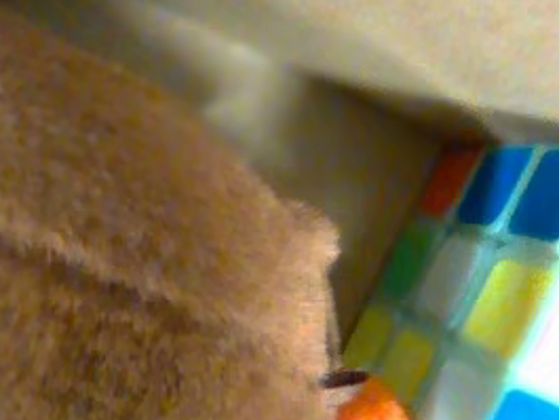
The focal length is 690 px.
What is the direct line distance between the spot at (28, 359) and the spot at (311, 129)? Measure in metres. Roughly is fine. Number only.
Answer:
0.10
So how far away from us is the spot at (41, 148) in this picture? Measure in metres. Roughly is fine. Number only.
Answer:
0.09
Measure the straight-line distance from the spot at (41, 148) to the spot at (36, 378). Measure in metres. Roughly is fine. Number only.
Answer:
0.03
What is the distance between the camera and the spot at (178, 233)? Measure in metres. Roughly is fine. Number only.
Answer:
0.10
Camera-to-spot at (435, 237) range? Measure in metres. Roughly is fine. Number only.
Answer:
0.16
what is distance of the spot at (26, 144) to the camera
Measure in metres. Roughly is fine. Number only.
Answer:
0.09
Work out whether the spot at (28, 359) or the spot at (311, 129) is the more distant one.
Answer:
spot at (311, 129)
